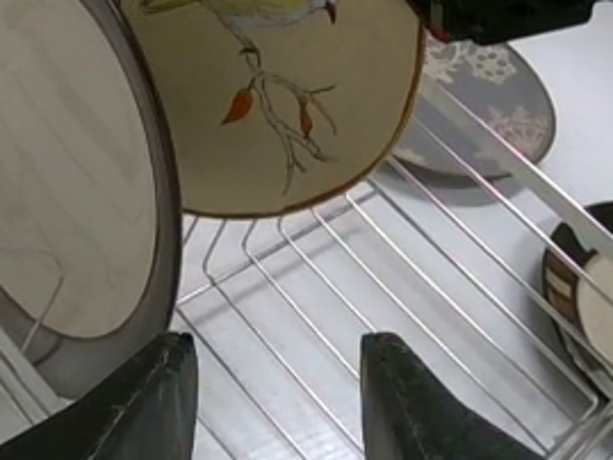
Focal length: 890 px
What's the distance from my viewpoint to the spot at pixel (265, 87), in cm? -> About 40.6 cm
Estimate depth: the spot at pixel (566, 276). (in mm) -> About 598 mm
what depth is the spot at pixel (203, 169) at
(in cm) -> About 42.2 cm
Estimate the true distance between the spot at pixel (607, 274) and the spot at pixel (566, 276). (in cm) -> About 4.1 cm
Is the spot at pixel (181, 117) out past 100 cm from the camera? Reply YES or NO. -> NO
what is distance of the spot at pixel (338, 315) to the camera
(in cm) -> About 54.0 cm
